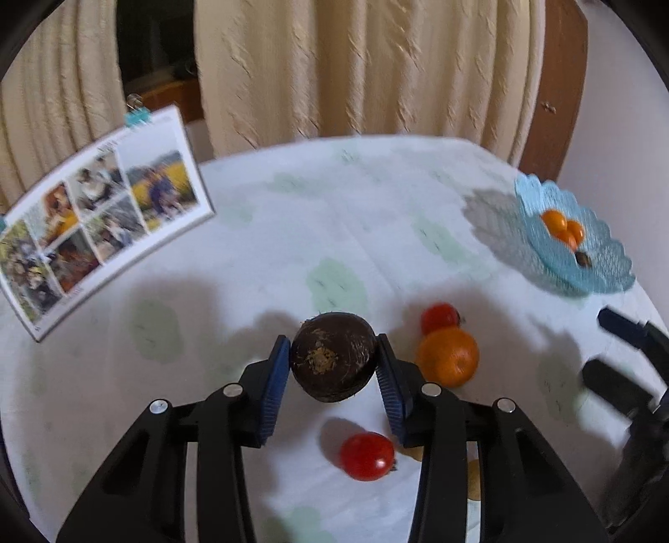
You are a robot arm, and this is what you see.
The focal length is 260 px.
Ignore everything else; how wide is the dark brown fruit @ (333, 347)?
A: 37 mm
B: 22 mm
C: 14 mm
D: 61 mm
A
Depth to the orange @ (447, 357), please.
A: 129 mm
B: 64 mm
A
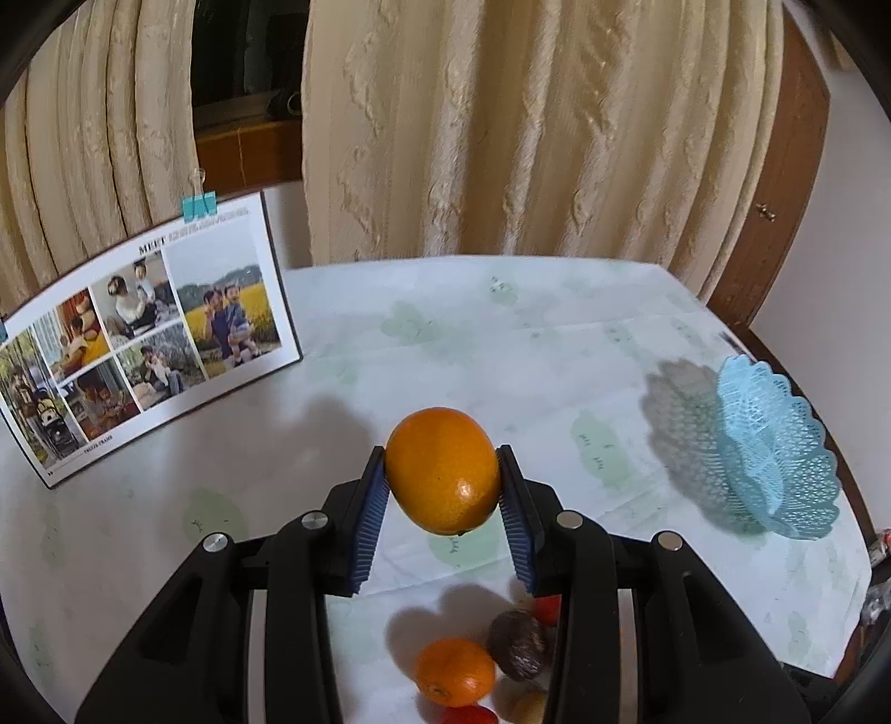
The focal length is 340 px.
Ignore everything else; how wide is the orange @ (440, 461)?
A: 35 mm
B: 74 mm
C: 17 mm
D: 8 mm
A
Depth to the clipped photo card, please.
A: 109 mm
B: 189 mm
B
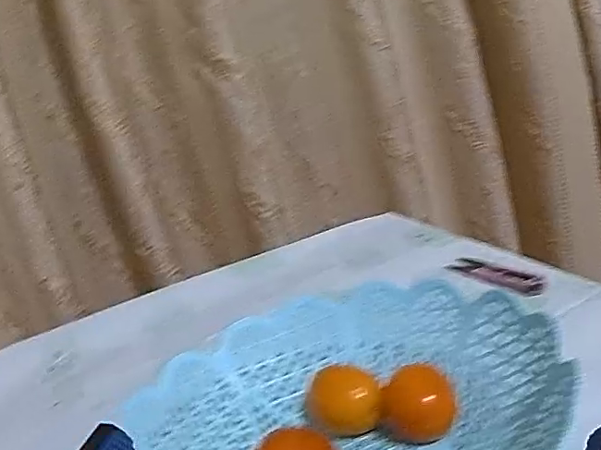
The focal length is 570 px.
Depth to the orange @ (342, 402), please.
A: 276 mm
B: 167 mm
A
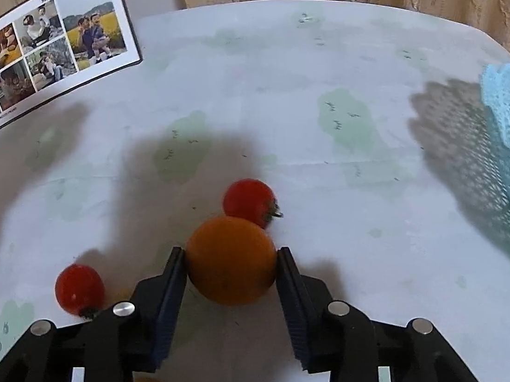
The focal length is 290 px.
Depth to the photo booklet, please.
A: 529 mm
B: 278 mm
C: 1007 mm
B
